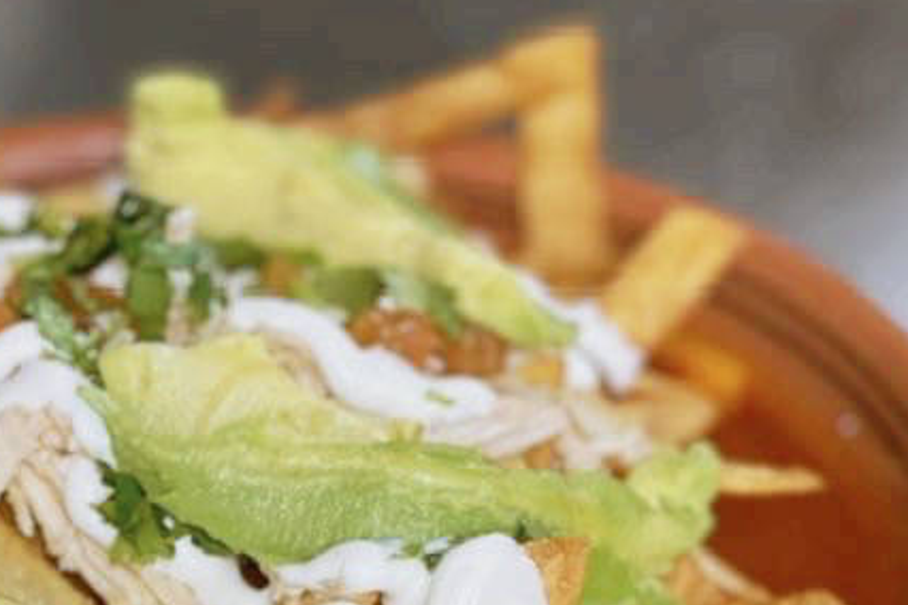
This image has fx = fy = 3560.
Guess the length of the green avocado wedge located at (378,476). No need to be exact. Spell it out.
seven centimetres
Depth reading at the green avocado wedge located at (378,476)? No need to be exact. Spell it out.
thirty-nine centimetres
